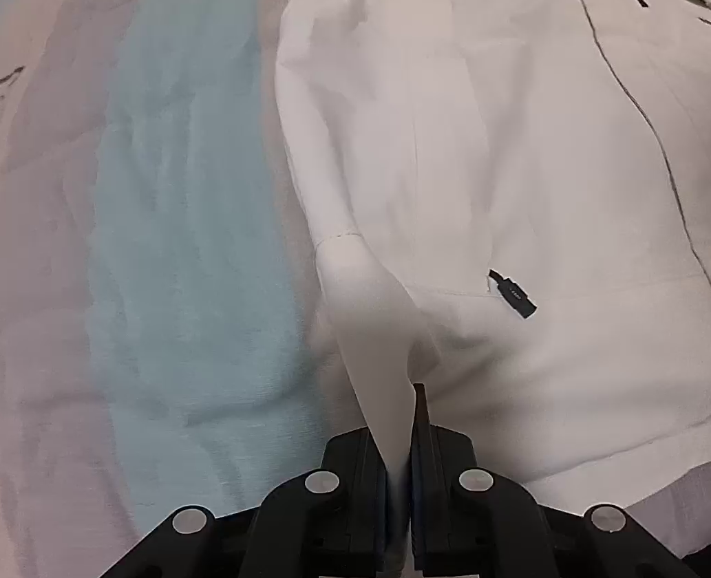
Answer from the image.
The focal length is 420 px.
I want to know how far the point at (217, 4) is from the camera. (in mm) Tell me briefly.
About 332 millimetres from the camera.
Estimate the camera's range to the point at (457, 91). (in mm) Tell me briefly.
248 millimetres.
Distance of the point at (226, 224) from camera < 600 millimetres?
Yes.
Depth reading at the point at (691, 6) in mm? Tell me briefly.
283 millimetres or so.
